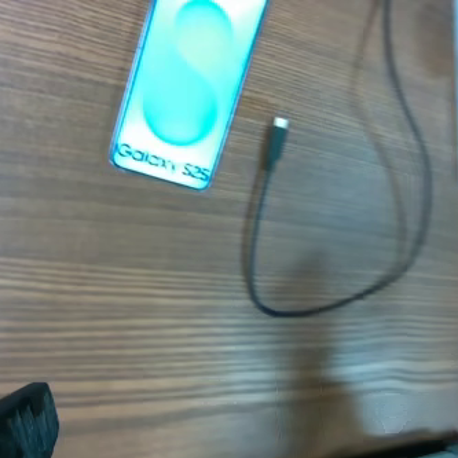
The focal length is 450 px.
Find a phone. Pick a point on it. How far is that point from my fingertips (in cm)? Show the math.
Where the fingertips would meet: pixel (271, 406), depth: about 9.5 cm
Phone: pixel (200, 32), depth: about 28.9 cm
Forward = object depth - fingertip depth = 28.9 - 9.5 = 19.4 cm
Right of the fingertips: about -4.8 cm
Down from the fingertips: about -17.5 cm
Distance = sqrt(forward^2 + right^2 + down^2) = sqrt(19.4^2 + (-4.8)^2 + (-17.5)^2) = 26.6 cm
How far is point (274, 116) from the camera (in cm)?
33.7
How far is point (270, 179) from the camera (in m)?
0.353
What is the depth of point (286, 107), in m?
0.339
